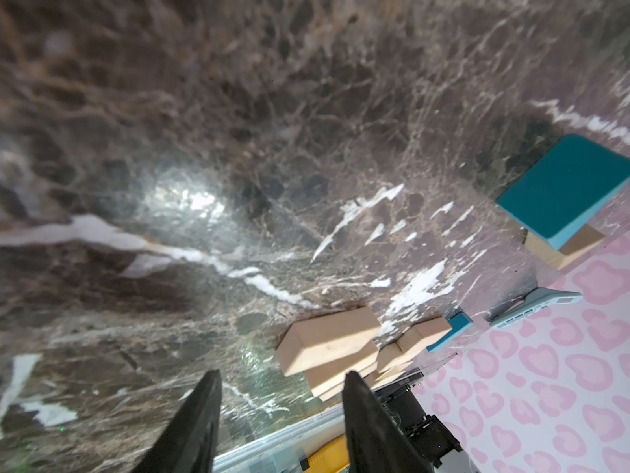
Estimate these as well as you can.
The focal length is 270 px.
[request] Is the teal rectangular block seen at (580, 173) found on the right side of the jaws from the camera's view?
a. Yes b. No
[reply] a. Yes
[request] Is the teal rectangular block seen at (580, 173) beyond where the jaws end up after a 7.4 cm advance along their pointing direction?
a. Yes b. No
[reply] b. No
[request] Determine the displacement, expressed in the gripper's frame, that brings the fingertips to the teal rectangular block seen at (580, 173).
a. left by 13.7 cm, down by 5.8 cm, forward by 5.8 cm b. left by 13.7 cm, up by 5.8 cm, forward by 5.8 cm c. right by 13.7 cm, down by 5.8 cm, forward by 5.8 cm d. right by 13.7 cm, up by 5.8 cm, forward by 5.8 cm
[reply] d. right by 13.7 cm, up by 5.8 cm, forward by 5.8 cm
